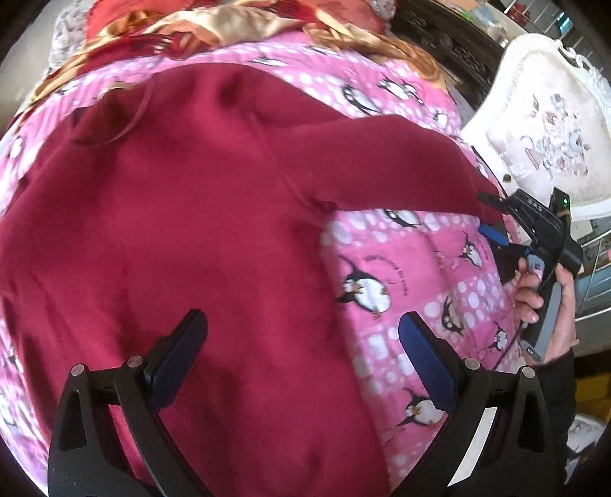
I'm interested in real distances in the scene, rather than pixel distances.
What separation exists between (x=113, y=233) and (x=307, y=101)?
0.21 m

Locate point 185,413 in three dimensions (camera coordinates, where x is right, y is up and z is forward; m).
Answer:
(-0.080, -0.111, 0.117)

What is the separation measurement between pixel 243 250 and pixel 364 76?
295 mm

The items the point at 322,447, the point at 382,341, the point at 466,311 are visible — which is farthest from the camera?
the point at 466,311

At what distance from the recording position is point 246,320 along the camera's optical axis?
0.16 meters

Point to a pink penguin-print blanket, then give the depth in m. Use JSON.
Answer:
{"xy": [412, 267], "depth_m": 0.214}

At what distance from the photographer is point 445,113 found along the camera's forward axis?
0.41 metres

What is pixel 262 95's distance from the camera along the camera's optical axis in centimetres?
18.2

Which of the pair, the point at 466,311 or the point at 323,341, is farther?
the point at 466,311

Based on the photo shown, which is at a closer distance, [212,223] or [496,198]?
[212,223]

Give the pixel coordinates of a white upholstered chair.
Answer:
(535,133)

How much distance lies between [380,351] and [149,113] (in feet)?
0.98

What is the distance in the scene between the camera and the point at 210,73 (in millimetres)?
169

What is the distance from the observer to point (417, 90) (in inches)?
15.12

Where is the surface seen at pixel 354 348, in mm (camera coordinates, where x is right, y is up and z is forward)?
(42, -79, 178)

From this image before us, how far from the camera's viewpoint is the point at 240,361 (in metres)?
0.15

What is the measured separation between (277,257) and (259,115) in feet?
0.41

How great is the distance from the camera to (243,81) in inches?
6.96

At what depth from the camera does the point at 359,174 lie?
193mm
